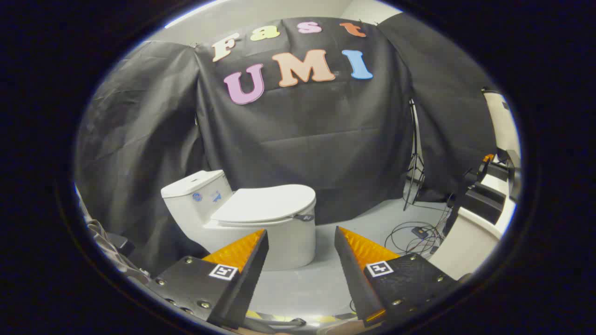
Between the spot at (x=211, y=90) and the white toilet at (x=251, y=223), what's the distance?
~1062mm
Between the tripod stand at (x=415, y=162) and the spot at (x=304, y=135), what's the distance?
~921mm
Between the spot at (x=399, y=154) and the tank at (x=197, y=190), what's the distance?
~1268mm
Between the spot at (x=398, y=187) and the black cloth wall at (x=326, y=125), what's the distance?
~860mm
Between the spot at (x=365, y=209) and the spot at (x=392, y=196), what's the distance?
~302mm
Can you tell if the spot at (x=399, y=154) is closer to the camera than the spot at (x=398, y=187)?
yes
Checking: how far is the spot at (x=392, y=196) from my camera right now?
~1138mm
